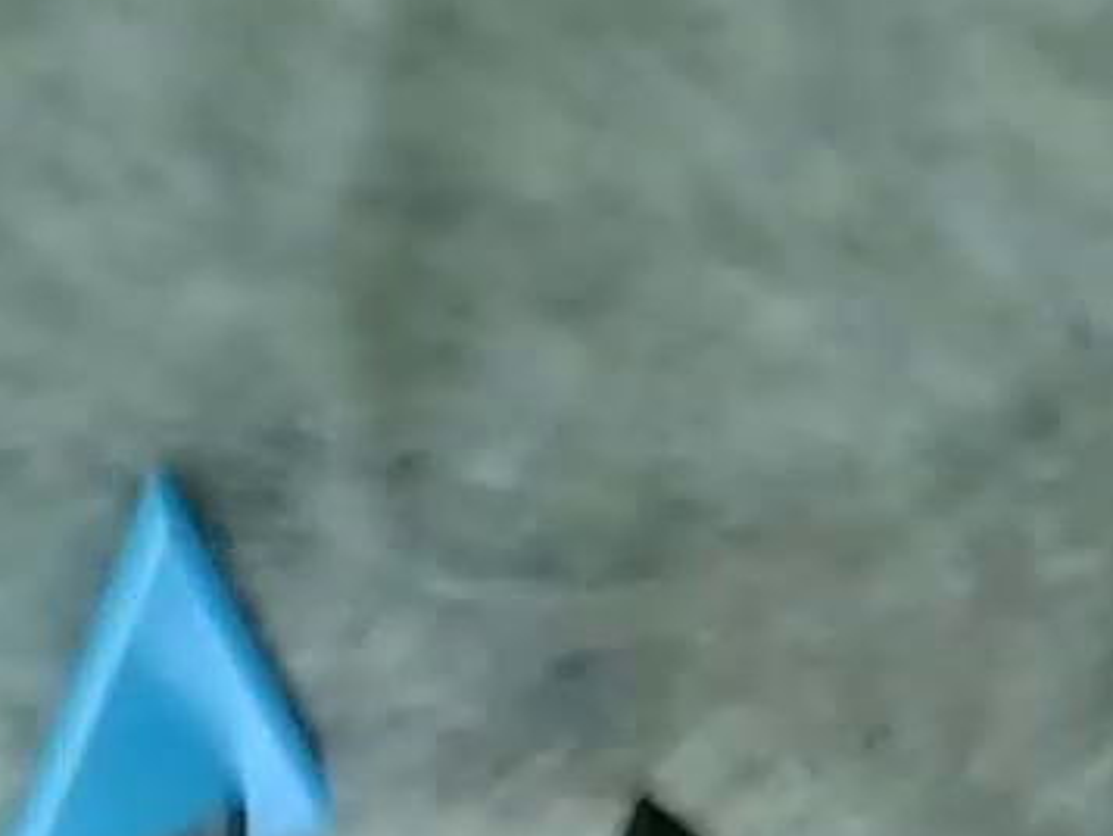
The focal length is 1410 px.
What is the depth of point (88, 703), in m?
0.11
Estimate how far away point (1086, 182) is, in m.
0.10
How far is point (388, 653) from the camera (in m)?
0.12
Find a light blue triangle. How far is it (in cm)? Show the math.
Position in the image: (151, 719)
Edges: (59, 706), (323, 810)
Apparent size = √((323 - 59)² + (810 - 706)²) = 284 px
Real size ≈ 2.3 cm
Depth = focal length · real size / apparent size = 1410 · 2.3 / 284 = 11.4 cm
